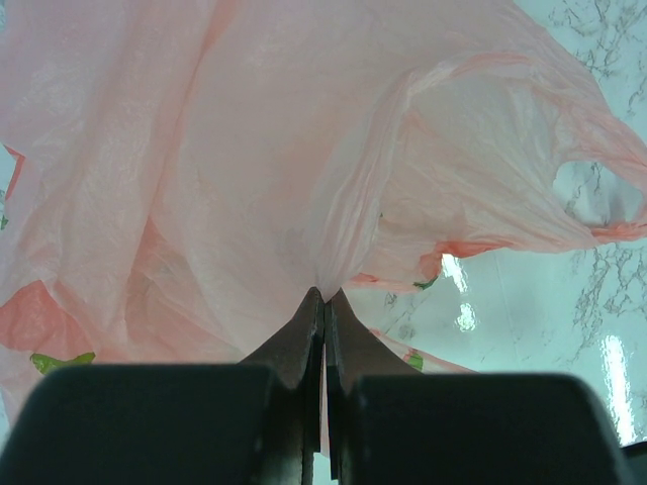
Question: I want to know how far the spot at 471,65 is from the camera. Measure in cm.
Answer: 24.1cm, roughly.

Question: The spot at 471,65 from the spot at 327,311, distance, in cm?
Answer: The distance is about 19.9cm.

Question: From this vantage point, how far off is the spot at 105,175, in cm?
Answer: The depth is 25.3cm.

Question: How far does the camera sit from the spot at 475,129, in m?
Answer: The spot at 475,129 sits about 0.250m away.

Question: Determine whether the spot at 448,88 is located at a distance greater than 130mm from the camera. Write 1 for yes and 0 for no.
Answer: 1

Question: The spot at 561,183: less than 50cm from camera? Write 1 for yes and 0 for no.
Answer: 1

